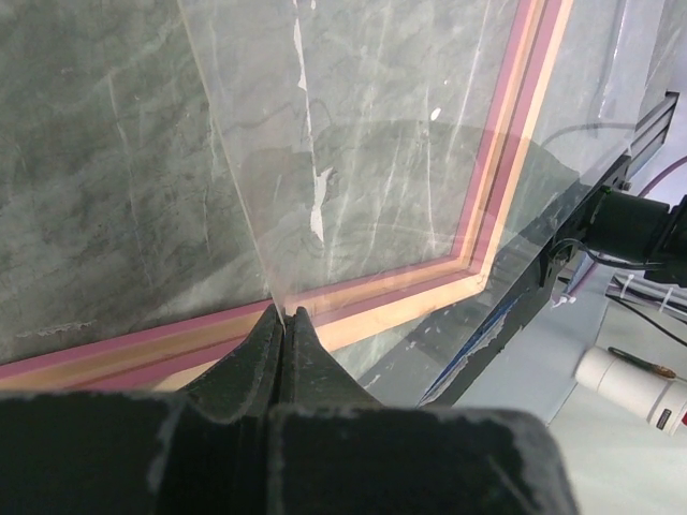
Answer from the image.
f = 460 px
Input: Okay, the spot at (234,342) versus the spot at (659,399): which one's closer to the camera?
Output: The spot at (234,342).
Input: how far the spot at (406,403) from the spot at (582,114)
(Unit: centimeters)
Output: 27.6 centimetres.
Input: The spot at (339,98) or the spot at (425,140): which one is nearer the camera?
Output: The spot at (339,98).
Input: Depth check: which is nearer the camera, the spot at (406,403) or the spot at (331,295)?
Output: The spot at (331,295).
